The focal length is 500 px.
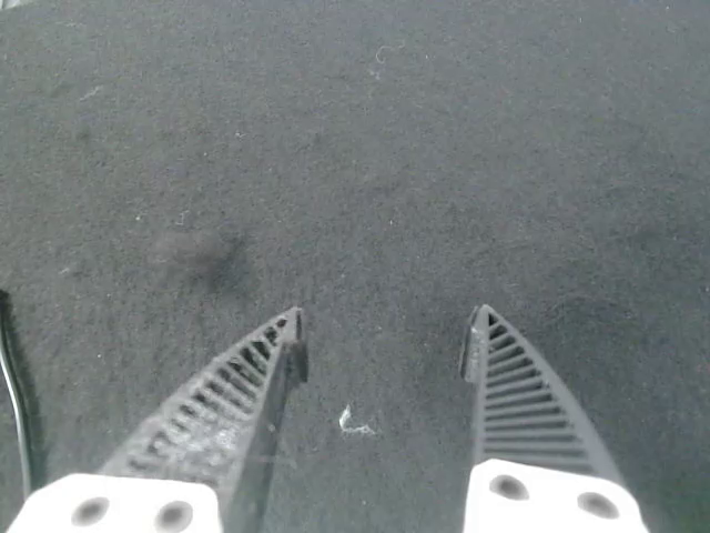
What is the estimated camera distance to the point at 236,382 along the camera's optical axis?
0.101m

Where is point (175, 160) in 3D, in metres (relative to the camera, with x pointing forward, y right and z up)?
(0.258, -0.089, 0.051)

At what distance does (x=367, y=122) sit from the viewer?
0.831ft

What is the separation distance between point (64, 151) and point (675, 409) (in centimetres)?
30.3

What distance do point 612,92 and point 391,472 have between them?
7.90 inches

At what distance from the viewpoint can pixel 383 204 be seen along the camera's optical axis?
22.9 cm

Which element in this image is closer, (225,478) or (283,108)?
(225,478)

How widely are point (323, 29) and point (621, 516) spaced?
0.280 meters

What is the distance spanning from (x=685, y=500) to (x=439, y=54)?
0.223m

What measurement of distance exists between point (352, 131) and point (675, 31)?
0.171 meters

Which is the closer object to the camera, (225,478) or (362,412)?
(225,478)

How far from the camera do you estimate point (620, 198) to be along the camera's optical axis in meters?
0.215

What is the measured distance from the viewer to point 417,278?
21.0 cm

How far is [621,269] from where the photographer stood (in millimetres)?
200

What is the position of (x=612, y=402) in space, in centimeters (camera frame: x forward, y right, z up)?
(17.8, 9.3, -5.0)

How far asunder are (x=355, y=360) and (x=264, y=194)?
9.3 cm

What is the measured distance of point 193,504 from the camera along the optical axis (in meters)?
0.072

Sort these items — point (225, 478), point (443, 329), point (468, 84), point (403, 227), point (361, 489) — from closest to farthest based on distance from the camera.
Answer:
1. point (225, 478)
2. point (361, 489)
3. point (443, 329)
4. point (403, 227)
5. point (468, 84)

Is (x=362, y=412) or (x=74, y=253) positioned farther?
(x=74, y=253)

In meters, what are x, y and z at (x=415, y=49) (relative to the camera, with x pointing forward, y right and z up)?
(0.273, 0.036, 0.113)

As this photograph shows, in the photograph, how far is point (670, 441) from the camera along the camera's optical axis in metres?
0.170

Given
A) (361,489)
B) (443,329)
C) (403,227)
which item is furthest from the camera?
(403,227)

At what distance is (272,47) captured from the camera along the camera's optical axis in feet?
0.948
